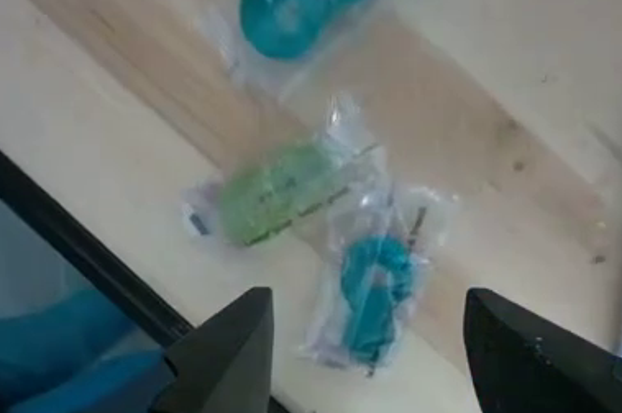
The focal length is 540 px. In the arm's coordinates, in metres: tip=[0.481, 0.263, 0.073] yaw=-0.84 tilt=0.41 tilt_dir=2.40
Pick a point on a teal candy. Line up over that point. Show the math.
Teal candy: pixel (376, 253)
Spot straight below the gripper: (449, 215)
Offset right in the picture: about -0.021 m
Offset up in the picture: about -0.015 m
Picture right, in the arm's axes = (cos(yaw), sin(yaw)) = (cos(-0.84), sin(-0.84)) = (0.667, -0.745)
Picture up, in the arm's axes = (-sin(yaw), cos(yaw)) = (0.745, 0.667)
Move = offset right * picture right + offset up * picture up = -0.021 * (0.667, -0.745) + (-0.015) * (0.745, 0.667) = (-0.025, 0.006) m
Goal = tip + move = (0.481, 0.263) + (-0.025, 0.006) = (0.456, 0.269) m
Length of the move = sqrt((-0.025)^2 + 0.006^2) = 0.026 m
Lined up before the move (within 0.02 m)? 0.026 >= 0.02, so no
